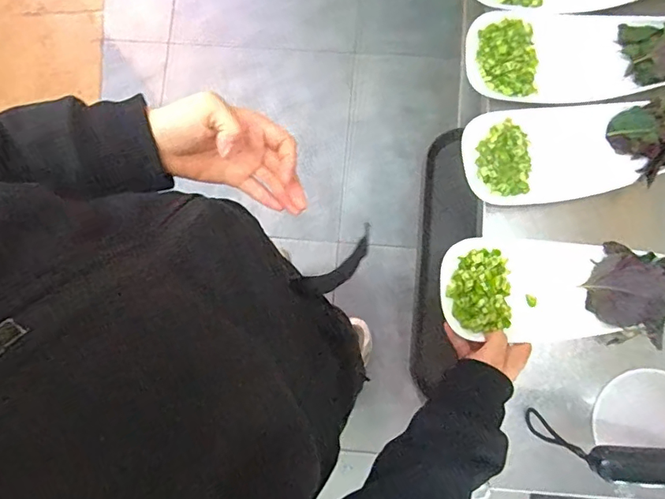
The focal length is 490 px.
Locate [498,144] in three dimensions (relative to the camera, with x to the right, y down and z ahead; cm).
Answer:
(21.4, -13.6, 61.9)

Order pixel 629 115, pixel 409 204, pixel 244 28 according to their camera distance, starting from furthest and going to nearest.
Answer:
pixel 244 28 > pixel 409 204 > pixel 629 115

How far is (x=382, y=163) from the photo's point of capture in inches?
57.44

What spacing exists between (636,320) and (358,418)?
907 mm

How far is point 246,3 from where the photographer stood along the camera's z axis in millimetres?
1582

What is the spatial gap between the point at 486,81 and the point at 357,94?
932 mm

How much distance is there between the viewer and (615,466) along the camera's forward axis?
0.442 m

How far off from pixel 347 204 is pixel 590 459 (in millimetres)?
1081

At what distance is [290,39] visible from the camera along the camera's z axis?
5.160 ft

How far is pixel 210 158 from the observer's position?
45.7cm

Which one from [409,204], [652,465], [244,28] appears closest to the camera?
[652,465]

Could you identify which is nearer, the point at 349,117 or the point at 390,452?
the point at 390,452

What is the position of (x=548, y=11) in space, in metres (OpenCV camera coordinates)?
(0.299, -0.329, 0.660)

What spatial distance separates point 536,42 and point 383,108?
865 millimetres

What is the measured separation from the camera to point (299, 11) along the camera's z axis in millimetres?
1568

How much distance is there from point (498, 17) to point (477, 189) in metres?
0.236

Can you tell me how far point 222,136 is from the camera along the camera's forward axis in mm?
422

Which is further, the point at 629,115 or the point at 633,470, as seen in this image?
the point at 629,115

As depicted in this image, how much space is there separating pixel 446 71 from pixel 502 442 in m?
1.232

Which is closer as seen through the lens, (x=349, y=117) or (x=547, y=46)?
(x=547, y=46)

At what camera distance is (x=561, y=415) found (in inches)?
23.84

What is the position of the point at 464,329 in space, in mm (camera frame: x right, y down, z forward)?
(153, 93, 561)

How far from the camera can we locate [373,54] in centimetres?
153.7
